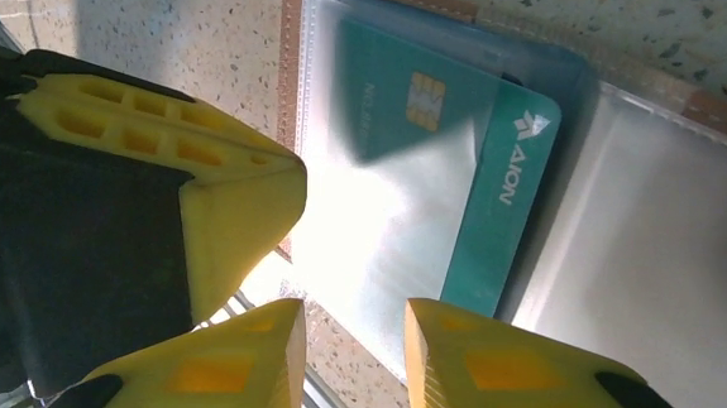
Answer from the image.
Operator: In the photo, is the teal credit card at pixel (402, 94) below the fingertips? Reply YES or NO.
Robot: NO
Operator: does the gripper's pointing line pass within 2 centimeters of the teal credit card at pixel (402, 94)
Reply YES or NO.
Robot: NO
